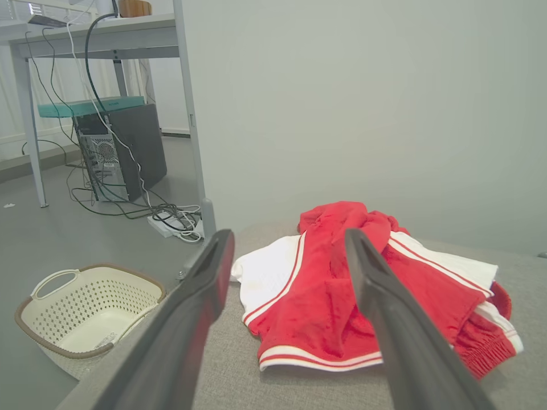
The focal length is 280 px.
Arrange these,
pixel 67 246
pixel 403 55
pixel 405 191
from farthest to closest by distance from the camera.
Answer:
1. pixel 67 246
2. pixel 405 191
3. pixel 403 55

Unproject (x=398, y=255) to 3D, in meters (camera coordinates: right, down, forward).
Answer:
(0.135, 0.055, 0.294)

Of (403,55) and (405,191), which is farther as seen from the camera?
(405,191)

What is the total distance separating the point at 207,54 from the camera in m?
0.697

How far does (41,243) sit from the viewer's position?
1241 millimetres

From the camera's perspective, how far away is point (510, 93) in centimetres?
50.7

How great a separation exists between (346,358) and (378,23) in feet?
1.994

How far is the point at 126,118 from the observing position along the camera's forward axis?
1.404 m

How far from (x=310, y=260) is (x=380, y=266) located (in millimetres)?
227

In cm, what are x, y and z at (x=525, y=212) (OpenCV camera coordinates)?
(57.1, 1.8, 58.3)

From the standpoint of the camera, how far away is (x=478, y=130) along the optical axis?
0.554 metres

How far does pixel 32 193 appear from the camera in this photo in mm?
1700

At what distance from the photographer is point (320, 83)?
0.633m

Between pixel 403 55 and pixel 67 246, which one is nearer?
pixel 403 55

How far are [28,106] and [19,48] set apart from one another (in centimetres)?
23.1

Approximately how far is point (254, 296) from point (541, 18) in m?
0.681

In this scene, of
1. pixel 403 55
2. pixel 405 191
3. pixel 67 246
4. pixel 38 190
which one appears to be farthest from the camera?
pixel 38 190

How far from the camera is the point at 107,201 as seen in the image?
1.551 meters

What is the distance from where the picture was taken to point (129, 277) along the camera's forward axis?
29.15 inches

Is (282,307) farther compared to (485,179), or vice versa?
(485,179)

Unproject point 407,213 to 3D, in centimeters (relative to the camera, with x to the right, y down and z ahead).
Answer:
(33.9, 2.4, 68.8)

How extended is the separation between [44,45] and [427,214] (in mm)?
1283

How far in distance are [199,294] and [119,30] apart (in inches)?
38.22
